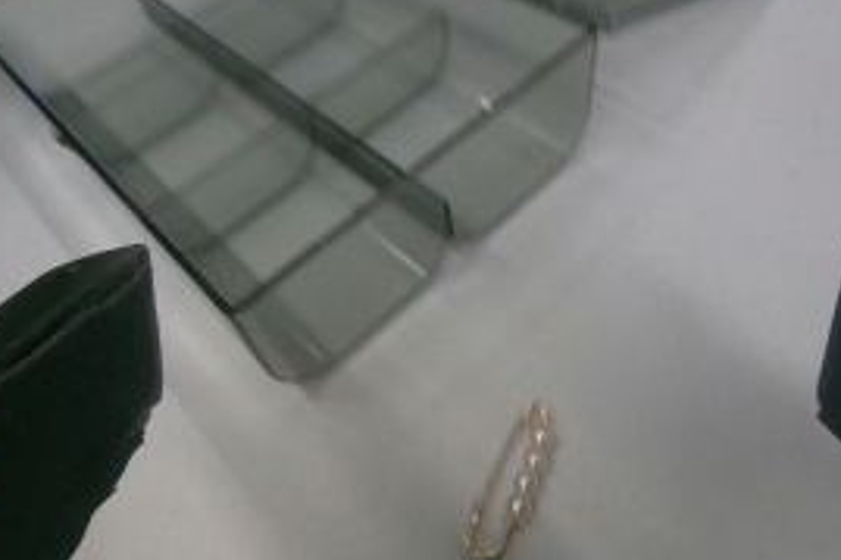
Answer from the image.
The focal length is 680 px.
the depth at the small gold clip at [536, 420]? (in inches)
6 inches

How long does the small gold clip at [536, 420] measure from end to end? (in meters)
0.04 meters

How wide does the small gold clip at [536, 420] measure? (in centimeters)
1 centimeter

